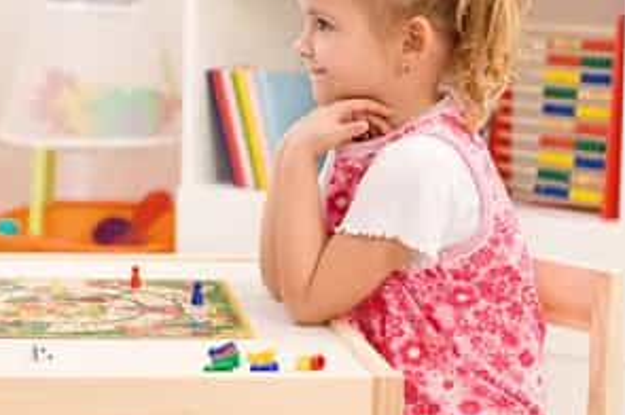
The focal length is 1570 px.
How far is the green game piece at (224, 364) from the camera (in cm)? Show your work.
Edges: (204, 368), (240, 361)
Actual size ≈ 3.1 cm
Size in the image = √((240 − 204)² + (368 − 361)²) = 37 px
Distance from the camera = focal length × actual size ÷ size in the image = 1570 × 3.1 ÷ 37 = 131.5 cm
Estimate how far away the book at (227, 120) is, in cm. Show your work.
Edges: (215, 67), (245, 187)
Actual size ≈ 22.8 cm
Size in the image = √((245 − 215)² + (187 − 67)²) = 124 px
Distance from the camera = focal length × actual size ÷ size in the image = 1570 × 22.8 ÷ 124 = 288.7 cm
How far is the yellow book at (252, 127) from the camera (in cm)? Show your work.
Edges: (239, 66), (265, 188)
Actual size ≈ 23.0 cm
Size in the image = √((265 − 239)² + (188 − 66)²) = 125 px
Distance from the camera = focal length × actual size ÷ size in the image = 1570 × 23.0 ÷ 125 = 288.9 cm
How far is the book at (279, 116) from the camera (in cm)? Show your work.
Edges: (260, 69), (273, 153)
Actual size ≈ 15.6 cm
Size in the image = √((273 − 260)² + (153 − 69)²) = 85 px
Distance from the camera = focal length × actual size ÷ size in the image = 1570 × 15.6 ÷ 85 = 288.1 cm
